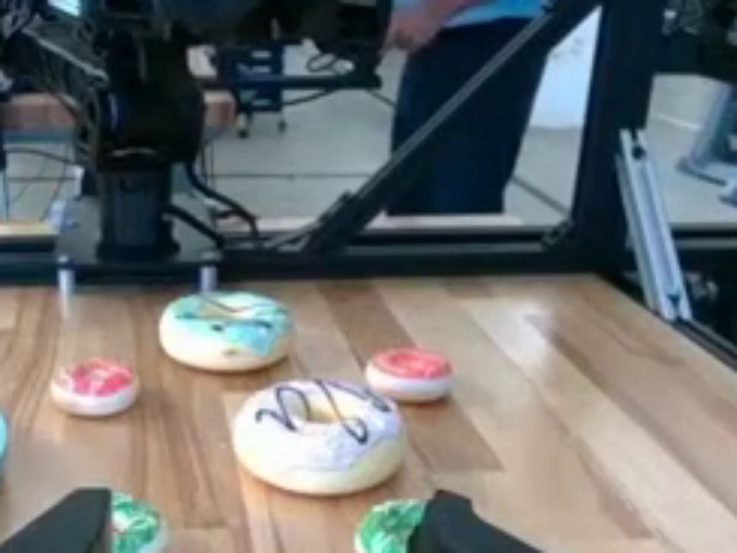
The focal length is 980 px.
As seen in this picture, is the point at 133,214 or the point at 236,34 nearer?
the point at 236,34

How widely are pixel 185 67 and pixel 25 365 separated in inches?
9.80

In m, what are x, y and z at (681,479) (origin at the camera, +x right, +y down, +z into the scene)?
(0.152, 0.101, 0.508)

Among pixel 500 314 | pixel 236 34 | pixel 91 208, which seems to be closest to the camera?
pixel 236 34

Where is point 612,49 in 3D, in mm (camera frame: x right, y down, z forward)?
(174, -165, 783)

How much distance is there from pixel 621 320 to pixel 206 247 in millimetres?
310

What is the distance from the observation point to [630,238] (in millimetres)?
810

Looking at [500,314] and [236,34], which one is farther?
[500,314]

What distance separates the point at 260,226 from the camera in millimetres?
826

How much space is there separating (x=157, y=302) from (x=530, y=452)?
306 millimetres

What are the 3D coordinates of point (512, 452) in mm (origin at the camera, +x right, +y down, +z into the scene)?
(73, 92, 520)

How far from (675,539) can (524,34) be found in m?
0.446

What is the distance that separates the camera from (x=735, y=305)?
0.858 meters

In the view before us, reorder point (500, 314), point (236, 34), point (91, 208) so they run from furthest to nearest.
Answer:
1. point (91, 208)
2. point (500, 314)
3. point (236, 34)

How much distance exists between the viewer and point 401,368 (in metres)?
0.579

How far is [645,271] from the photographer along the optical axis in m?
0.765

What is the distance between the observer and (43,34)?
0.798 m

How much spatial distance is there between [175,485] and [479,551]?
0.388 metres

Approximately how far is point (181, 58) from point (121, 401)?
281 millimetres

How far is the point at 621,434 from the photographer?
552 mm

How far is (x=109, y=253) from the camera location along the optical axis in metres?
0.734

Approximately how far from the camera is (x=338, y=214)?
798mm
